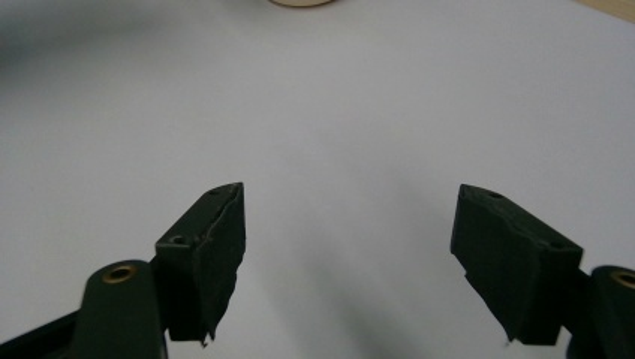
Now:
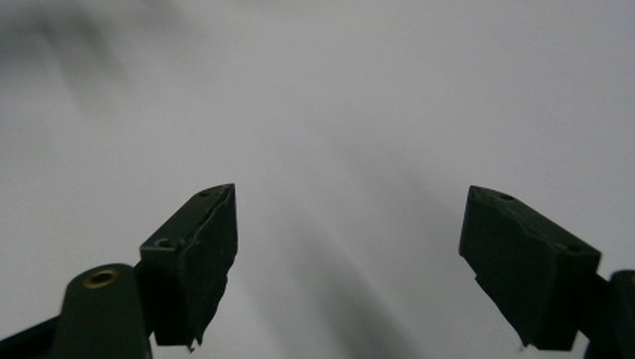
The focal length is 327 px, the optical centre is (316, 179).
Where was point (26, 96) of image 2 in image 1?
[49, 109]
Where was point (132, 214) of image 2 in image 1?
[144, 222]
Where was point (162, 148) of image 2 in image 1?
[173, 161]
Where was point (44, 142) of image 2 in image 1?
[64, 153]
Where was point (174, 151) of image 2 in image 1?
[184, 165]
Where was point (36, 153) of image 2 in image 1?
[57, 163]
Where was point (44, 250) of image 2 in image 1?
[63, 253]
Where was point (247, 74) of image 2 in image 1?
[253, 93]
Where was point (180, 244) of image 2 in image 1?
on the gripper
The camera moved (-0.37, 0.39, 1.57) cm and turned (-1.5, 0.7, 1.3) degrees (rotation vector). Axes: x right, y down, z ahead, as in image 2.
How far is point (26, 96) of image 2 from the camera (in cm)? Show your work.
Same point in image 1: (49, 109)
Lens distortion: small
Without the rotation = (49, 109) rotated by (1.5, -0.7, -1.3) degrees = (39, 105)
Parallax in x = 39 - 26 = 13 px
Pixels from centre = 39 - 316 = -277 px
Depth = (focal length * move right - pixels from centre * move ahead) / parallax = (327 * (-0.37) - (-277) * 1.57) / 13 = (-120.99 - (-434.89)) / 13 = 313.9 / 13 = 24.1 cm
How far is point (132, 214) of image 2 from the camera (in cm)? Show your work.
Same point in image 1: (144, 222)
Lens distortion: small
Without the rotation = (144, 222) rotated by (1.5, -0.7, -1.3) degrees = (140, 218)
Parallax in x = 140 - 132 = 8 px, too small to triangulate
Depth ~ 18.2 cm
